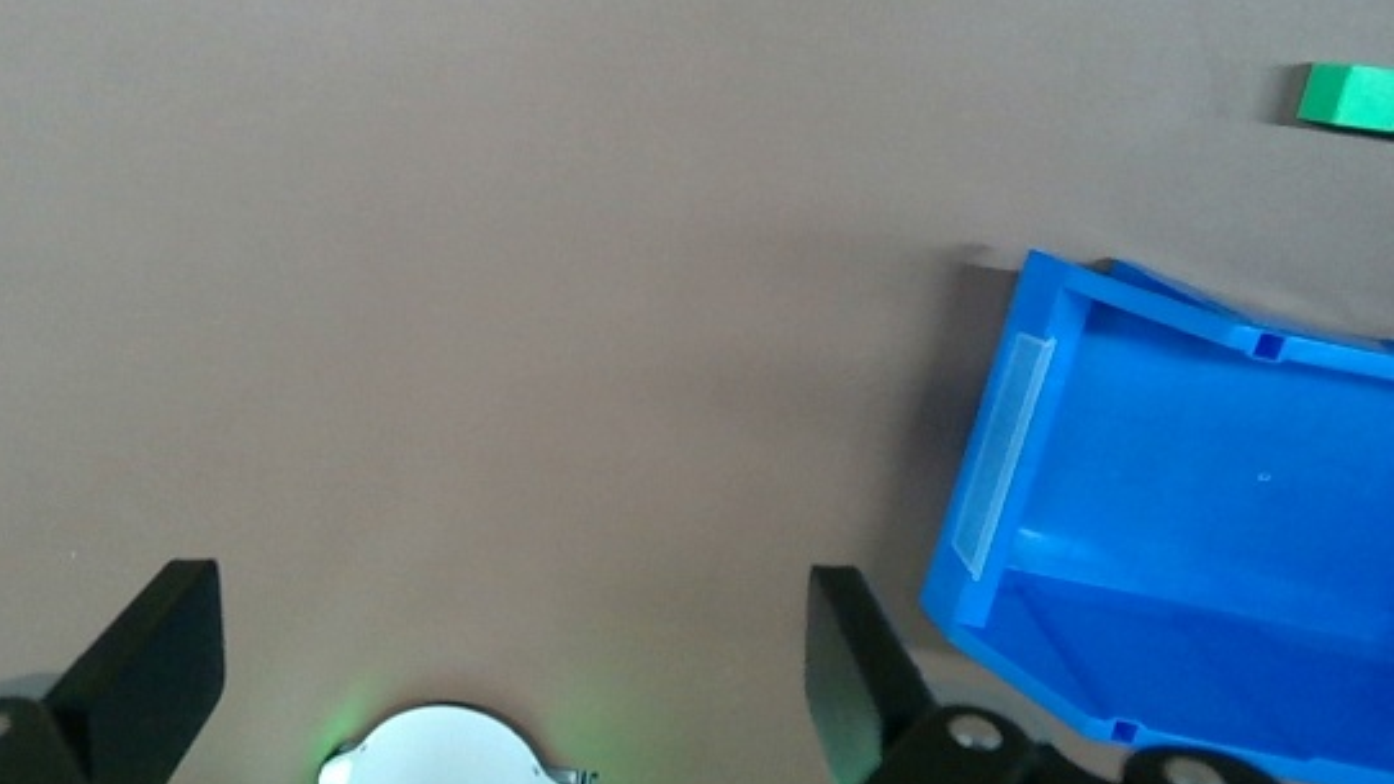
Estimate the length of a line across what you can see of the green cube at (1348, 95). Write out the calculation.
Physical size ~ 3.8 cm
Edge pixels: (1344, 130), (1353, 64)
Apparent size = sqrt((1353 - 1344)**2 + (130 - 64)**2) = 67 px
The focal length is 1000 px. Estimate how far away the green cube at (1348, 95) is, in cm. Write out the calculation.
Depth = focal length * physical size / apparent size = 1000 * 3.8 / 67 = 56.7 cm
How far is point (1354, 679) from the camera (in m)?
0.631
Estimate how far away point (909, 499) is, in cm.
66.5
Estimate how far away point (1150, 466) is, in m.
0.655
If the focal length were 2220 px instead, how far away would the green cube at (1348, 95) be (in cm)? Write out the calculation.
Depth = focal length * physical size / apparent size = 2220 * 3.8 / 67 = 125.9 cm
